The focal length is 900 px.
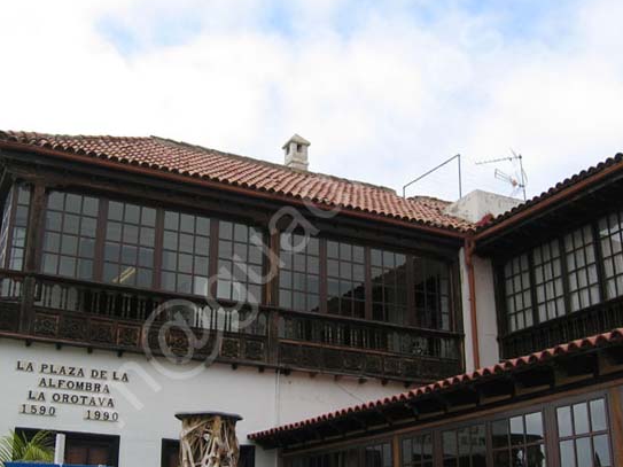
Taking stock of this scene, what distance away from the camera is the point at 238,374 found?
1472cm

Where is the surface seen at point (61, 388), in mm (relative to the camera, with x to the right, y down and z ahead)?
(-3717, 2301, 13269)

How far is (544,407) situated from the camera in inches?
380

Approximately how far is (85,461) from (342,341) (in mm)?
4801

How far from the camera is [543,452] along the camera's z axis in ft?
31.3

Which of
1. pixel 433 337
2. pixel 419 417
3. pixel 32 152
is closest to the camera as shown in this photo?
pixel 419 417

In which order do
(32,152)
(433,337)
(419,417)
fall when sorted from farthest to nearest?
(433,337)
(32,152)
(419,417)

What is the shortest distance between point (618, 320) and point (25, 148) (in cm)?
949

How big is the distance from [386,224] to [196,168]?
11.8 ft

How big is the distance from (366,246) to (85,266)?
5213 millimetres

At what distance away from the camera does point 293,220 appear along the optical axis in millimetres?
15906

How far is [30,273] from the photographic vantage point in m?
13.4

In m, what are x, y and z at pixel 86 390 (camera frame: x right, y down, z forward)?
(-3.38, 2.36, 13.42)

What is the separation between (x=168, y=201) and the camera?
48.9ft

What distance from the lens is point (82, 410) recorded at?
13325 millimetres

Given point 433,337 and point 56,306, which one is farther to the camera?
point 433,337

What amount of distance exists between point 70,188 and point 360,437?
6018 mm

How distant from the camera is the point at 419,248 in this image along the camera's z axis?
1694 cm

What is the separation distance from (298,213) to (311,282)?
1239mm

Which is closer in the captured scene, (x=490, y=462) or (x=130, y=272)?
(x=490, y=462)

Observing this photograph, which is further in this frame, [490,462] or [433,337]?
[433,337]

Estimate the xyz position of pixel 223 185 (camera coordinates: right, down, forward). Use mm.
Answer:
(-1486, -810, 15090)

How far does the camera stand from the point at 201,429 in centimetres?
1044
